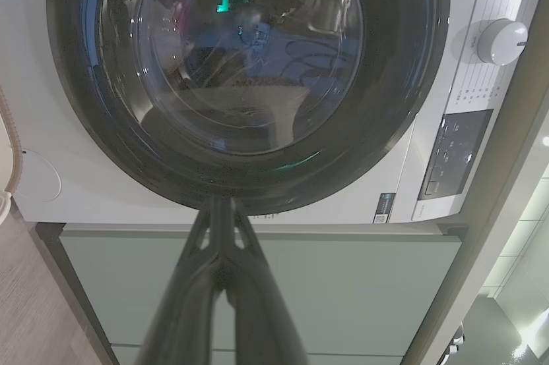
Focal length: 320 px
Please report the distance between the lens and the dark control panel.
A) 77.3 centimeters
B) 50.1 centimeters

B

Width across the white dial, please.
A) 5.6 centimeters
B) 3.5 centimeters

A

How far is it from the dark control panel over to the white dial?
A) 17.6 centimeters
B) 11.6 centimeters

A

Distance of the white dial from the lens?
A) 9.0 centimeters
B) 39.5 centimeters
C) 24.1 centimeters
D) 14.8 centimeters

B

